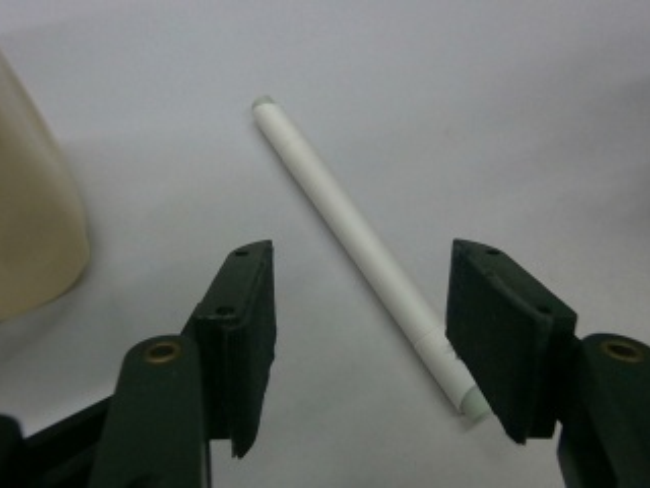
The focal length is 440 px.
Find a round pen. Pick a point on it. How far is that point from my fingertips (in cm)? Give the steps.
Where the fingertips would meet: at (363, 273), depth: about 11.4 cm
Round pen: at (364, 245), depth: about 15.8 cm
Ahead = object depth - fingertip depth = 15.8 - 11.4 = 4.4 cm
Right of the fingertips: about 0.4 cm
Down from the fingertips: about -0.7 cm
Straight-line distance = sqrt(ahead^2 + right^2 + down^2) = sqrt(4.4^2 + 0.4^2 + (-0.7)^2) = 4.5 cm
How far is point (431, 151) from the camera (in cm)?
19.6
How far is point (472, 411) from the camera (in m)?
0.137
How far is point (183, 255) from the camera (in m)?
0.164
